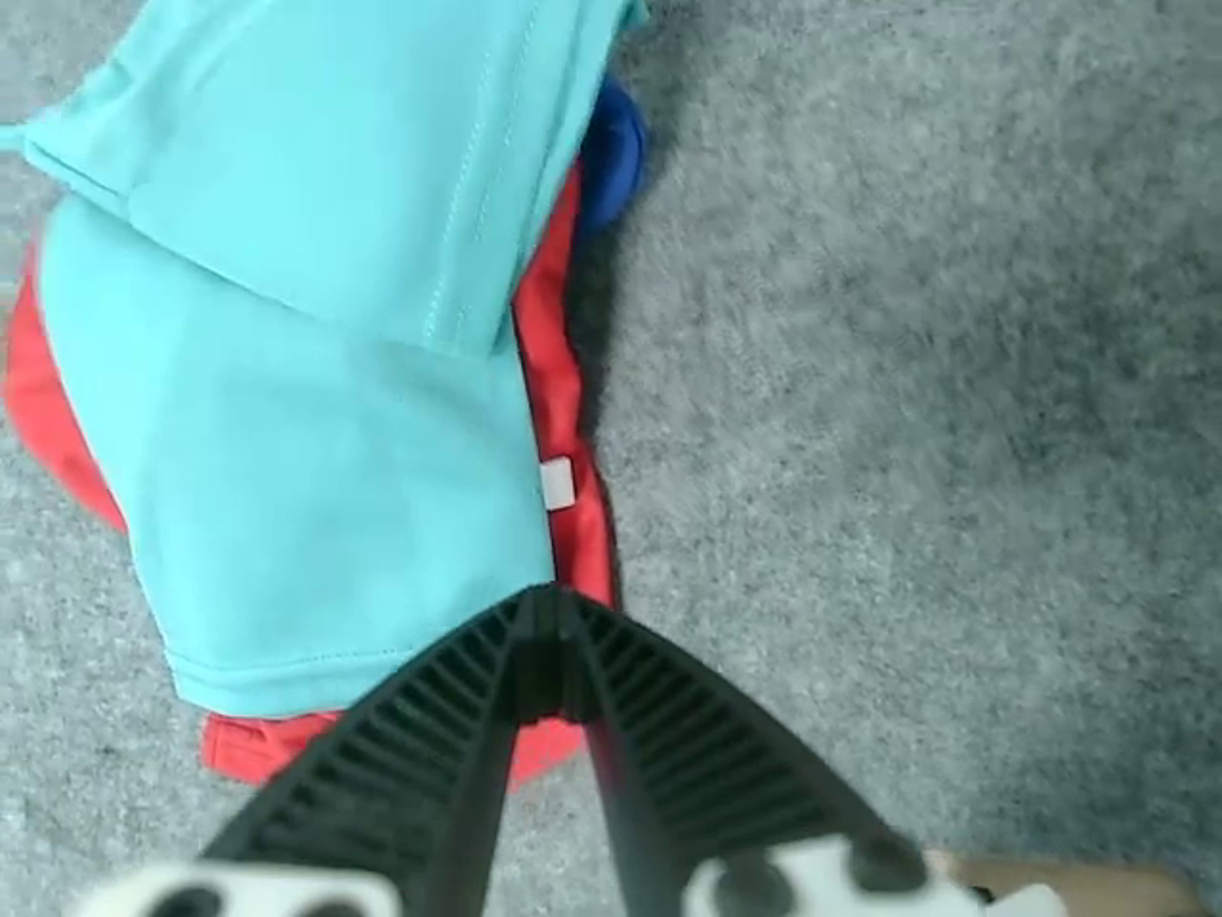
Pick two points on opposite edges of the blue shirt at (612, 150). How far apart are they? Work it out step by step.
Physical size: about 3.8 cm
Opposite edges: (605, 228), (619, 83)
Size in pixels = sqrt((619 - 605)^2 + (228 - 83)^2) = 146 px
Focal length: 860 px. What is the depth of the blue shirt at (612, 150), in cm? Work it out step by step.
Depth = focal length * physical size / size in pixels = 860 * 3.8 / 146 = 22.4 cm
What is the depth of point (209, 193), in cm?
21.2
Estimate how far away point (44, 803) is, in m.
0.324
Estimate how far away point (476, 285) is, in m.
0.207
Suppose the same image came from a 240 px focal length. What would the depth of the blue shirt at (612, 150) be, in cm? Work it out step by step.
Depth = focal length * physical size / size in pixels = 240 * 3.8 / 146 = 6.2 cm
